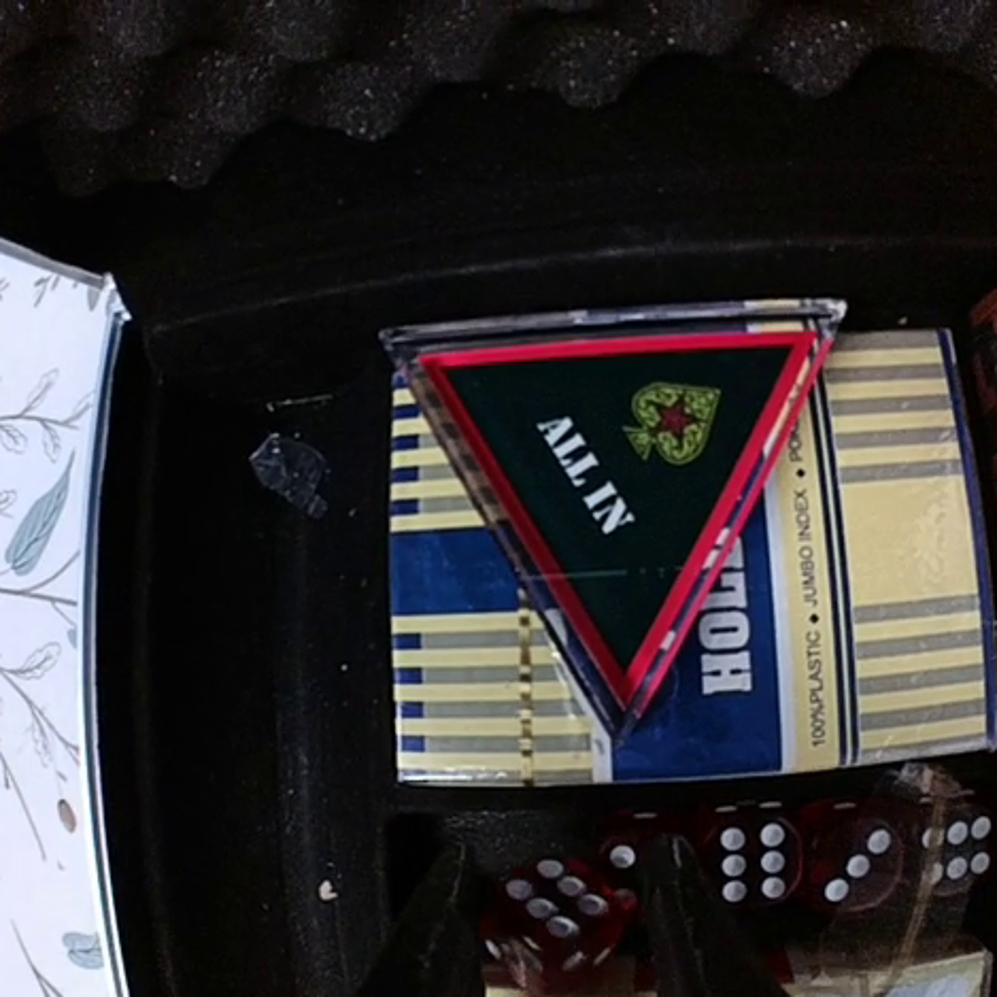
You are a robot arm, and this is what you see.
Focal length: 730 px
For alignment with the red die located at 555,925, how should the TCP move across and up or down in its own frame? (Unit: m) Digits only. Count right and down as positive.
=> -0.001, 0.006
